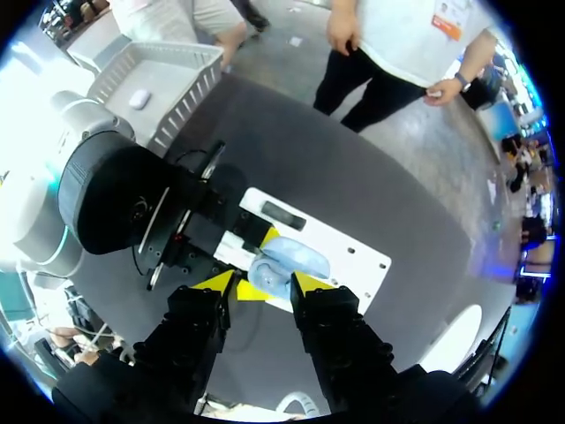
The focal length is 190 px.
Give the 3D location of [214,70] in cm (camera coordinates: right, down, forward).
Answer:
(-10.3, -24.4, 25.9)

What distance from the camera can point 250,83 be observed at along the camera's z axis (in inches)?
12.13

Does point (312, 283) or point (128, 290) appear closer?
point (312, 283)

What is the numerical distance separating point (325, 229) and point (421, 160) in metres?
1.409

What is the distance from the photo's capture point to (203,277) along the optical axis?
12.7 cm

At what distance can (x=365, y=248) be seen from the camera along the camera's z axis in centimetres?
28.9

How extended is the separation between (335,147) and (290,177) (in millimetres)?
101

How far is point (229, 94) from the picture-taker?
30.4cm

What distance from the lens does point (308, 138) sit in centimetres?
30.3

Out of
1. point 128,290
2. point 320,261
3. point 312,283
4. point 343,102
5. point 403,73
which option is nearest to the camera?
point 312,283

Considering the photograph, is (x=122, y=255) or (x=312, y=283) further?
(x=122, y=255)

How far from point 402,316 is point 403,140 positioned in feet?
4.282

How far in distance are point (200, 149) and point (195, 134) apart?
0.034m

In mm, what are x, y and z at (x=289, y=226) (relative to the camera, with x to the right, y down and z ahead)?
(26, 30, 271)

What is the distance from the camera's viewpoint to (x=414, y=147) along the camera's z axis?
1091 millimetres

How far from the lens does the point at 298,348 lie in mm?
279

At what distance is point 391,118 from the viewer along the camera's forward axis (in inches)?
43.37

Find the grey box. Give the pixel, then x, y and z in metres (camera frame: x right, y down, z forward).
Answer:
(190, 65), at (-0.180, -0.312, 0.299)
